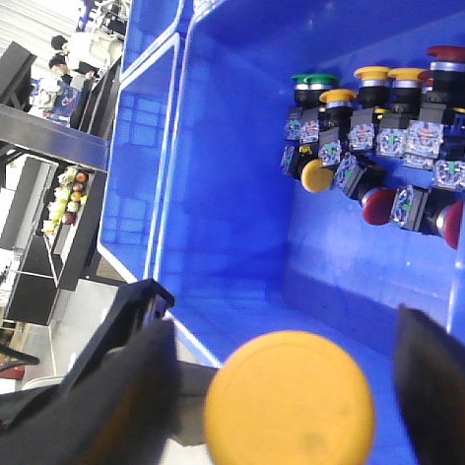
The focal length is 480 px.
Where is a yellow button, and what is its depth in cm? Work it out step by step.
Position in the image: (291, 400)
Endpoints: (207, 398), (371, 398)
Apparent size = 371 − 207 = 164 px
Real size ≈ 3.5 cm
Depth = focal length × real size / apparent size = 480 × 3.5 / 164 = 10.2 cm
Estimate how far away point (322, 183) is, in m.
0.493
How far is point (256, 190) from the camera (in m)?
0.555
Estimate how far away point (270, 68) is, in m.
0.547
